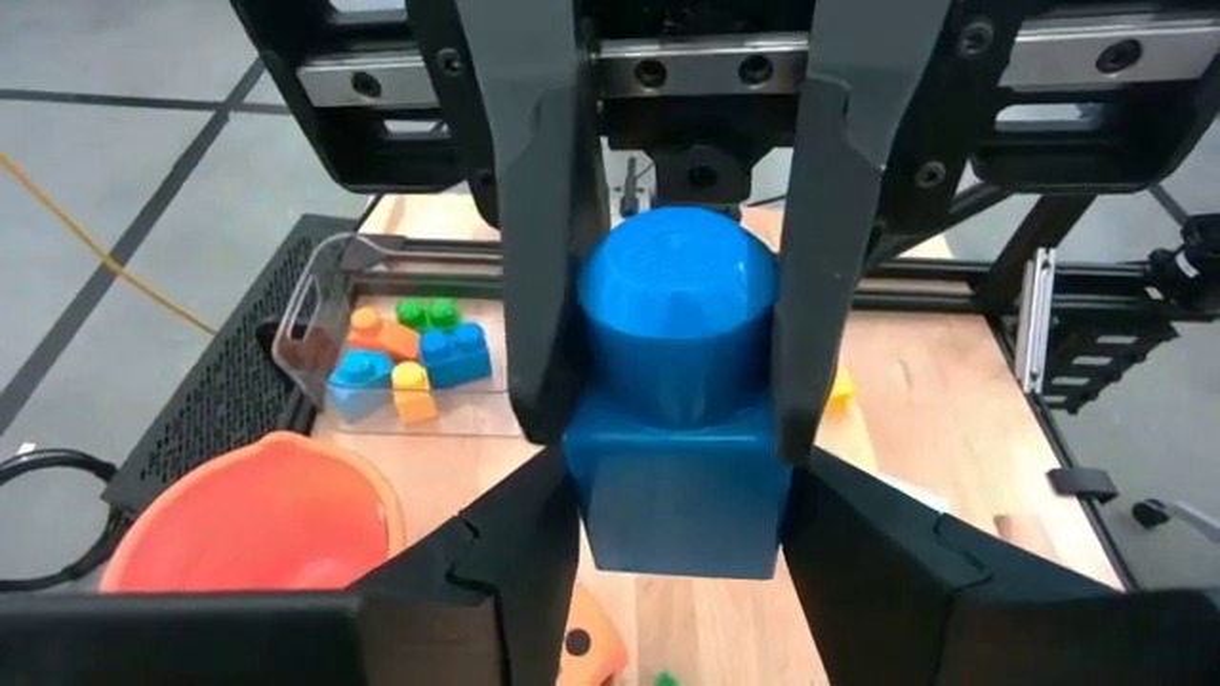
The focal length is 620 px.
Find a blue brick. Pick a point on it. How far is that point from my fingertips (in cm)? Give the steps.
Where the fingertips would meet: pixel (672, 457), depth ≈ 11.0 cm
Blue brick: pixel (454, 359), depth ≈ 57.3 cm
Forward = object depth − fingertip depth = 57.3 − 11.0 = 46.3 cm
Right of the fingertips ≈ -15.9 cm
Down from the fingertips ≈ -1.0 cm
Distance = √(forward² + right² + down²) = √(46.3² + (-15.9)² + (-1.0)²) = 49.0 cm
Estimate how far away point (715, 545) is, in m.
0.100
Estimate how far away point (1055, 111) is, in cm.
13.0
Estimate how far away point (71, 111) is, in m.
2.360
